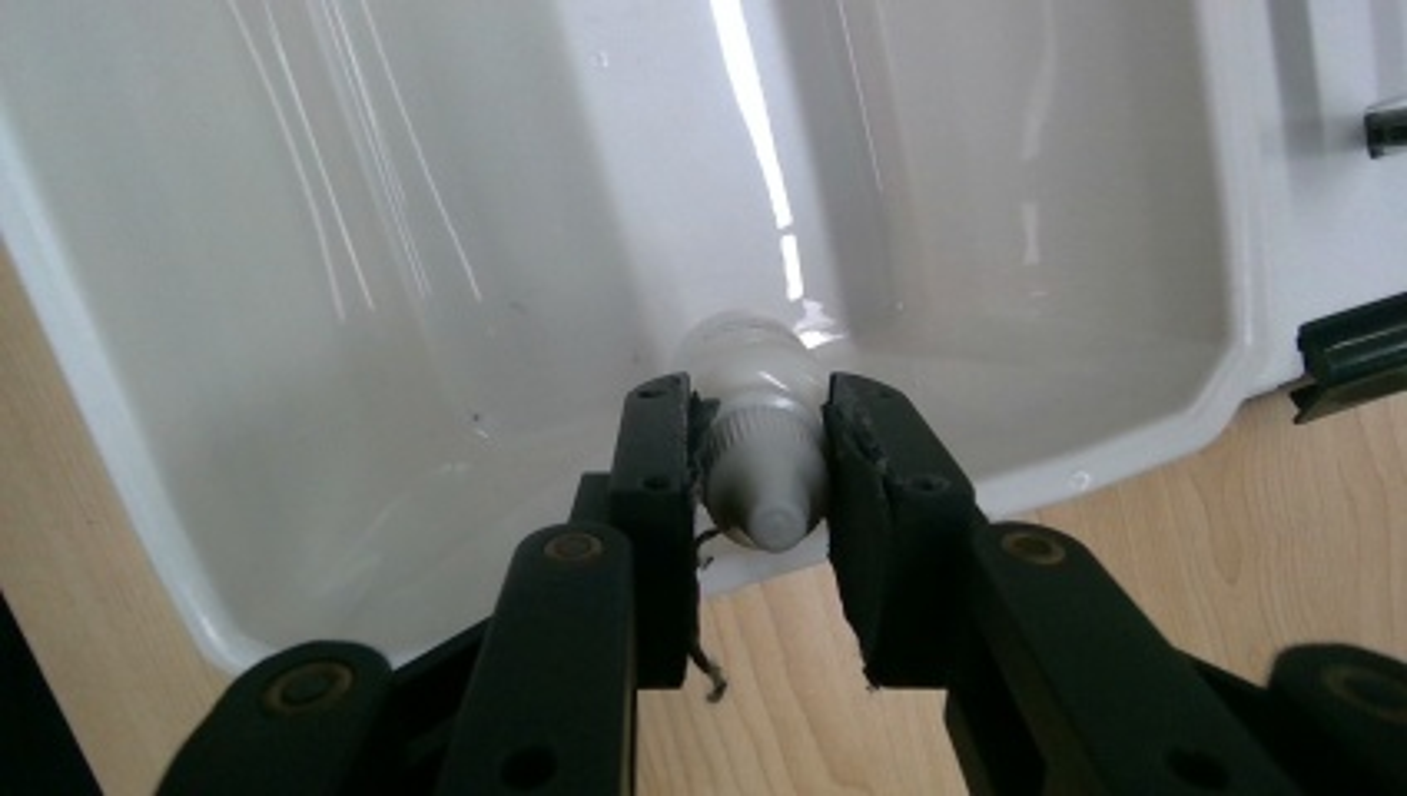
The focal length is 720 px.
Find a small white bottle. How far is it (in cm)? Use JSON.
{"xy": [744, 356], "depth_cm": 12.1}
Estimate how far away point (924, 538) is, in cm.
7.6
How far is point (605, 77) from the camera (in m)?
0.22
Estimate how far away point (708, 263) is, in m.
0.23
